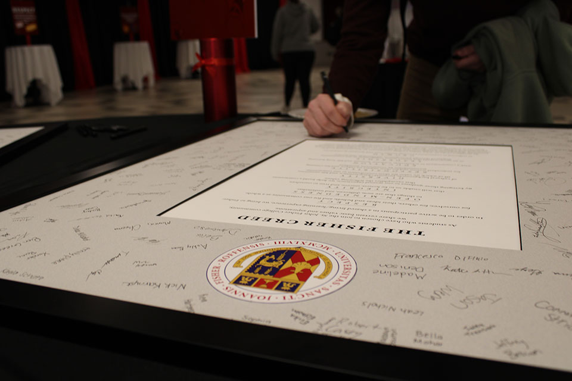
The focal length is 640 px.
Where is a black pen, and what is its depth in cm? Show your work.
Pixel: (330, 92)
Opposite edges: (322, 71), (347, 131)
Apparent span = √((347 − 322)² + (131 − 71)²) = 65 px
Physical span ≈ 13.0 cm
Depth = focal length × physical span / apparent span = 640 × 13.0 / 65 = 128.0 cm
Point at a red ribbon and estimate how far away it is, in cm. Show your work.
Pixel: (211, 63)
Opposite edges: (195, 63), (233, 62)
Apparent span = √((233 − 195)² + (63 − 62)²) = 38 px
Physical span ≈ 8.5 cm
Depth = focal length × physical span / apparent span = 640 × 8.5 / 38 = 143.2 cm
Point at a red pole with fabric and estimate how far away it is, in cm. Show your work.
Pixel: (218, 78)
Opposite edges: (215, 38), (220, 119)
Apparent span = √((220 − 215)² + (119 − 38)²) = 81 px
Physical span ≈ 18.0 cm
Depth = focal length × physical span / apparent span = 640 × 18.0 / 81 = 142.2 cm
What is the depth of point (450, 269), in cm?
68.0
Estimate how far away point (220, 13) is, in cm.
138.1
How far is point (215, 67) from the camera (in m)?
1.403
